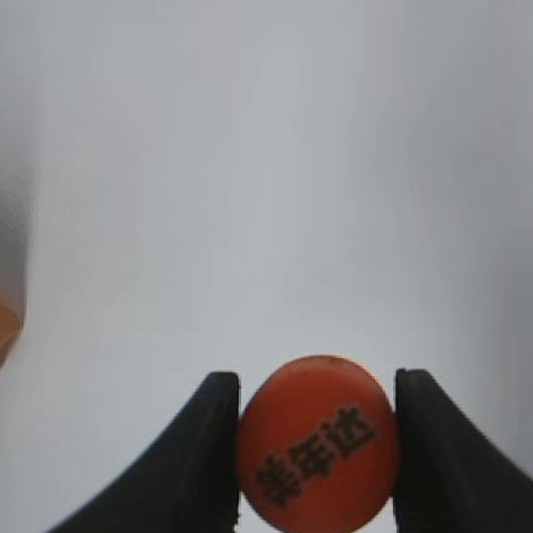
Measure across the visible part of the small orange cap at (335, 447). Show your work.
Physical span ≈ 2.7 cm
Opposite edges: (237, 447), (397, 447)
Span in the image = 397 - 237 = 160 px
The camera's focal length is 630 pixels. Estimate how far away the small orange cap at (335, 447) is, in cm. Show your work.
Distance = focal length × physical span / span in the image = 630 × 2.7 / 160 = 10.6 cm
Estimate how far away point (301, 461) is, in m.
0.105
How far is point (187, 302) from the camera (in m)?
0.359
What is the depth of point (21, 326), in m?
0.368
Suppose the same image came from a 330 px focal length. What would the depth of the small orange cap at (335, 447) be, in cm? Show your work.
Distance = focal length × physical span / span in the image = 330 × 2.7 / 160 = 5.6 cm
